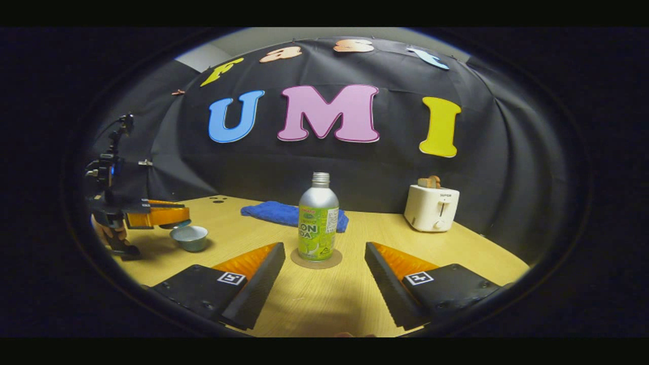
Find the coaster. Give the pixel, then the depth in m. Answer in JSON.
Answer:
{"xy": [316, 264], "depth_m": 0.244}

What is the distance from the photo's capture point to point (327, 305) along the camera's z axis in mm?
143

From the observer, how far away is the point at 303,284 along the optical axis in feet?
0.617

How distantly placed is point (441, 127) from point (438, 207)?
361 millimetres

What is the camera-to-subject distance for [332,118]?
46.7cm

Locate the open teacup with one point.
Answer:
(189, 238)

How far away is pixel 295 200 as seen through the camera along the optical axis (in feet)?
1.990

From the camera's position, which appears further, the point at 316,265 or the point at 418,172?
the point at 418,172

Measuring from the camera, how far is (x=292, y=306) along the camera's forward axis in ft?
0.441

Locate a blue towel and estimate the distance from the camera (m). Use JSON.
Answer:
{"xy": [276, 212], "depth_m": 0.440}

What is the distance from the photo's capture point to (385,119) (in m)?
0.439

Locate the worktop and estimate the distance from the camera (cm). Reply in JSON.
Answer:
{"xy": [324, 299], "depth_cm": 15.5}

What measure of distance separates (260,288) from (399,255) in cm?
11.0

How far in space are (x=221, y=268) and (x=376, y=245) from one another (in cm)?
13.7

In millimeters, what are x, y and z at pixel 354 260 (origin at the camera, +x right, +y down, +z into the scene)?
(57, 141, 263)

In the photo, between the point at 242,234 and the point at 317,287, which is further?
the point at 242,234

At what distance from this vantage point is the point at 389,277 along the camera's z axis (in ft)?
0.257

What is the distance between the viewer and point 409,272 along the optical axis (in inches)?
3.05

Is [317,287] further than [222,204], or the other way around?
[222,204]

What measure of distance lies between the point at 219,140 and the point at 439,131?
932 mm

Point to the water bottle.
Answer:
[318,224]

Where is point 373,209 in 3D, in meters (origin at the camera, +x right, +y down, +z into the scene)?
(0.191, 0.063, 0.576)

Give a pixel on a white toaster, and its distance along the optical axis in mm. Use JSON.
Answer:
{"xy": [431, 207], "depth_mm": 362}
